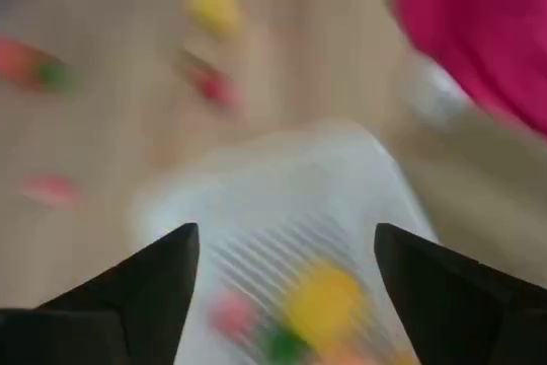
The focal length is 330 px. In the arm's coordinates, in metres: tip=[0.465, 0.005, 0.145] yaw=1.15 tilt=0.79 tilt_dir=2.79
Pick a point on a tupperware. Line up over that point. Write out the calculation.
Tupperware: at (277, 217)
Where the gripper would land: (295, 284)
Offset right in the image ≈ -0.012 m
Offset up in the image ≈ 0.055 m
Image right, in the arm's axes = (cos(yaw), sin(yaw)) = (cos(1.15), sin(1.15)) = (0.408, 0.913)
Image up, in the arm's axes = (-sin(yaw), cos(yaw)) = (-0.913, 0.408)
Move = offset right × image right + offset up × image up = -0.012 × (0.408, 0.913) + 0.055 × (-0.913, 0.408) = (-0.055, 0.011) m
Goal = tip + move = (0.465, 0.005) + (-0.055, 0.011) = (0.410, 0.016) m
Distance to move = √((-0.055)² + 0.011²) = 0.056 m
Lined up before the move (within 0.02 m)? 0.056 ≥ 0.02, so no
